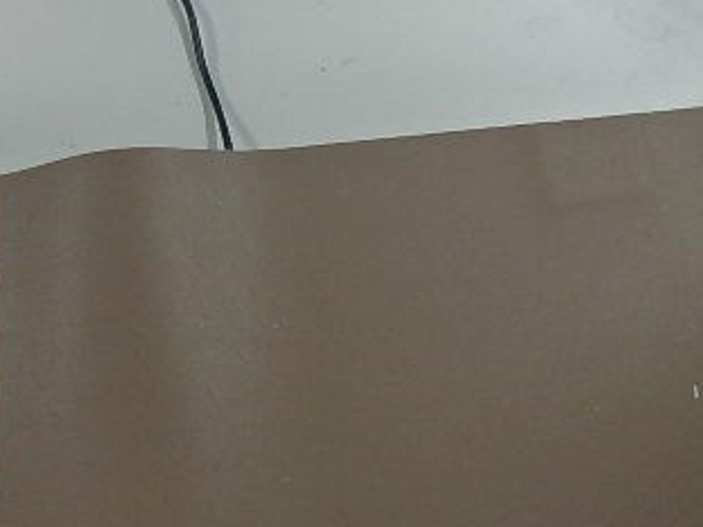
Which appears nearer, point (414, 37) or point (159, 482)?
point (159, 482)

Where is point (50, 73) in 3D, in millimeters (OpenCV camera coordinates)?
(-143, -91, 519)

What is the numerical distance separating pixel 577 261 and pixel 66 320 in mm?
177

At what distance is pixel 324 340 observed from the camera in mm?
361

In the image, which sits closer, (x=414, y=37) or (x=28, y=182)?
(x=28, y=182)

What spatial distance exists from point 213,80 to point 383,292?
0.198m

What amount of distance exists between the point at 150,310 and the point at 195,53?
199 mm

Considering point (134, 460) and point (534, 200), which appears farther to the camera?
point (534, 200)

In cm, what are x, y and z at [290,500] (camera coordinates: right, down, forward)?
(-1.9, 7.7, 34.2)

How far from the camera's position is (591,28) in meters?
0.535

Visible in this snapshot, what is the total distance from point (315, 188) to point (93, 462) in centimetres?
11.9

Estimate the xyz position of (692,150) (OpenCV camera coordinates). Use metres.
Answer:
(0.130, -0.043, 0.388)

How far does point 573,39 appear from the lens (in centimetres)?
53.2

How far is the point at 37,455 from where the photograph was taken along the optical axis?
0.347 metres

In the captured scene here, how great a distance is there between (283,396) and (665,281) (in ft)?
0.464

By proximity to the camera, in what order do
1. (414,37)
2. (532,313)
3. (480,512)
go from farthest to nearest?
(414,37) → (532,313) → (480,512)

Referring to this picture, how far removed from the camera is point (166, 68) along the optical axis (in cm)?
52.1

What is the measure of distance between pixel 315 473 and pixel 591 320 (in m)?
0.109

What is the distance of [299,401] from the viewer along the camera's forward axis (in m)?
0.354

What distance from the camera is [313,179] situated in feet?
1.254

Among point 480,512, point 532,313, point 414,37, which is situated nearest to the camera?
point 480,512

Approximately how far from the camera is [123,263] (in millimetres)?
369

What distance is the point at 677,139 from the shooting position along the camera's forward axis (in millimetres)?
390
